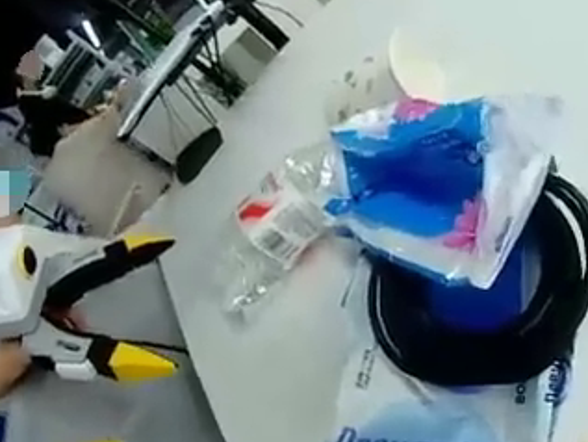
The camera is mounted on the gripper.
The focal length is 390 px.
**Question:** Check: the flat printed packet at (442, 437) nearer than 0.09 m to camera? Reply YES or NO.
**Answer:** NO

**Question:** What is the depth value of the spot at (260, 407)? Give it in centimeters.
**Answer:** 24.8 cm

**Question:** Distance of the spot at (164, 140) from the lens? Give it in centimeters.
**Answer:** 189.7 cm

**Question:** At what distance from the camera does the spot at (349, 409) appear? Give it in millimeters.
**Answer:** 181 mm

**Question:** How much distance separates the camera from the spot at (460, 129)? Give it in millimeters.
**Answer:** 141 mm

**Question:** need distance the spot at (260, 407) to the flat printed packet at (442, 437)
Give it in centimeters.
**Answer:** 14.3 cm

